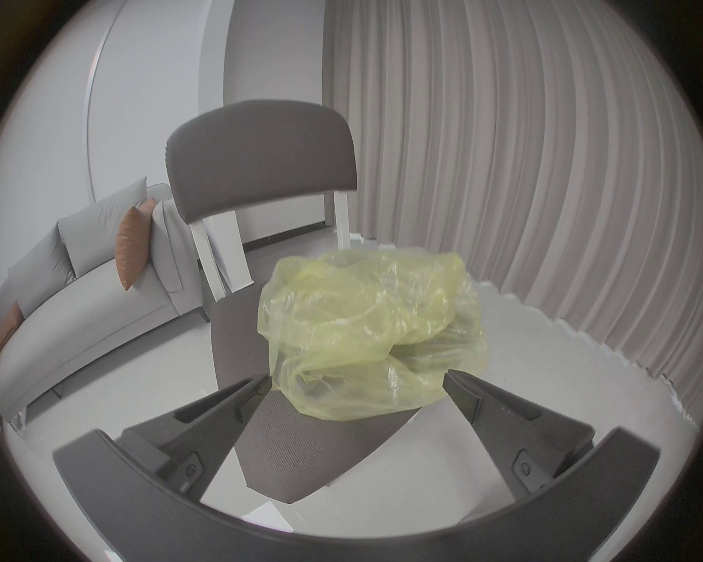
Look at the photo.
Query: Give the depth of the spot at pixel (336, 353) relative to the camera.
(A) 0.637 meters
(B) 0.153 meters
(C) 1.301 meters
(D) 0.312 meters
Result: (B)
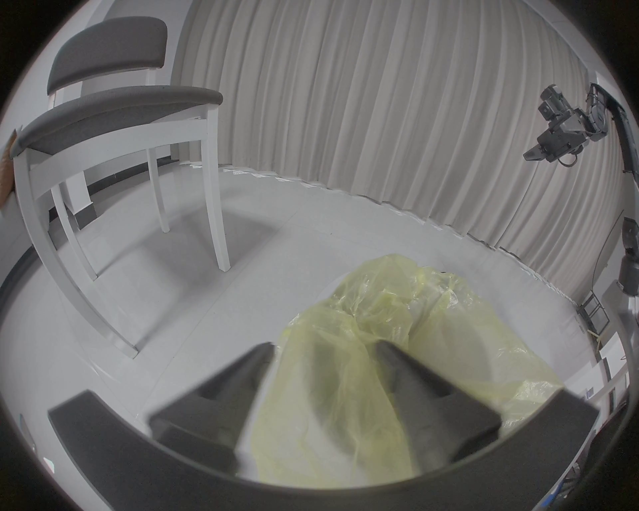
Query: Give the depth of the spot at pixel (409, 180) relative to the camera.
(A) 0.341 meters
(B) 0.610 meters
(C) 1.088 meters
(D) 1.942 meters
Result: (C)
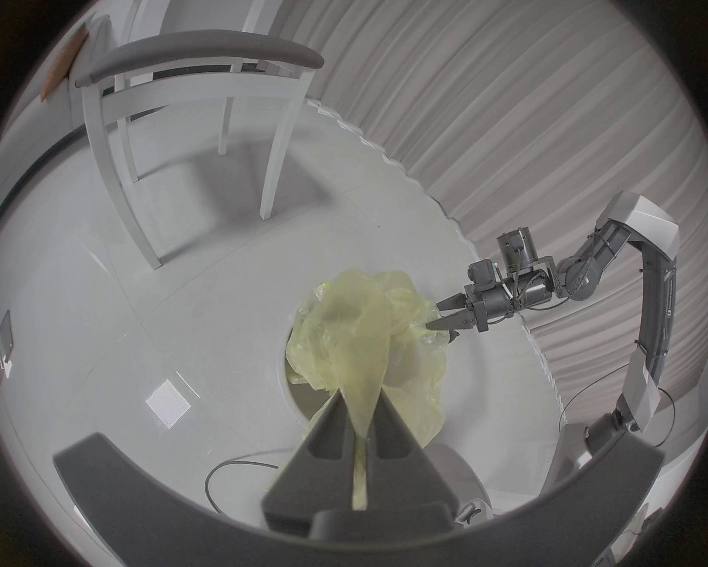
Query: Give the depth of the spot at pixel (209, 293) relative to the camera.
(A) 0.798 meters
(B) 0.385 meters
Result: (B)
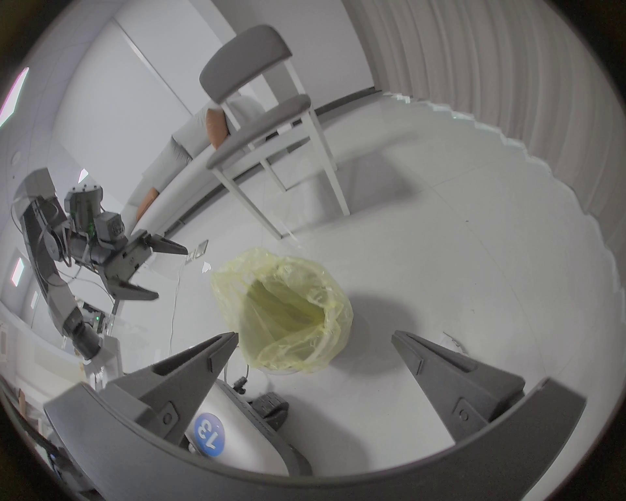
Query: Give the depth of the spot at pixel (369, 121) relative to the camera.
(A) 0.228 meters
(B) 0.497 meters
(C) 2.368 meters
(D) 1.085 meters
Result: (D)
